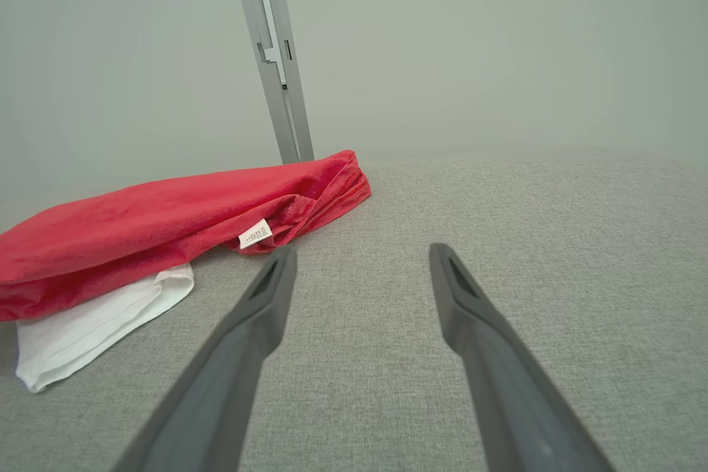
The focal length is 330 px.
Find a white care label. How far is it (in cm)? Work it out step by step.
Location: (259, 231)
Endpoints: (239, 240), (268, 226)
Apparent size = √((268 - 239)² + (240 - 226)²) = 32 px
Physical size ≈ 2.6 cm
Depth = focal length × physical size / apparent size = 330 × 2.6 / 32 = 26.8 cm
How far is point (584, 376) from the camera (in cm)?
17.7
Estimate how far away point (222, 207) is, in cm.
28.2
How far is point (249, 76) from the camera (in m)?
0.675
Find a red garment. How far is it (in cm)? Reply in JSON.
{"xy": [103, 240], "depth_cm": 24.5}
